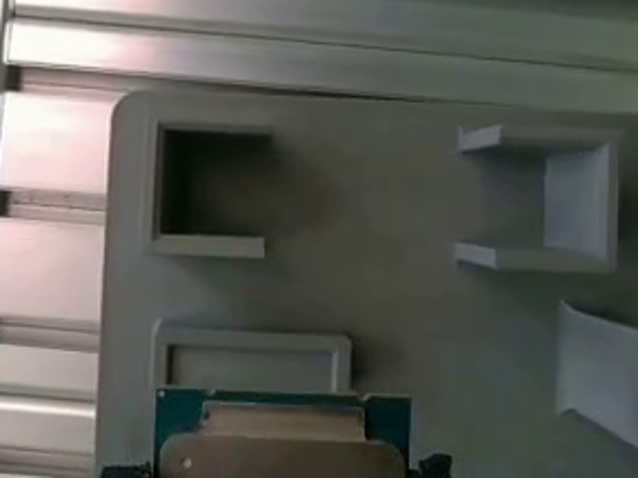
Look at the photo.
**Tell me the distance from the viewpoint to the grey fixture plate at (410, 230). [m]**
Roughly 0.278 meters.

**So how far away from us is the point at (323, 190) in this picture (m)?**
Roughly 0.274 meters.

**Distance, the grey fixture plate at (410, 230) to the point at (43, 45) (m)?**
Roughly 0.129 meters.

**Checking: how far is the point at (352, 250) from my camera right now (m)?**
Roughly 0.276 meters.

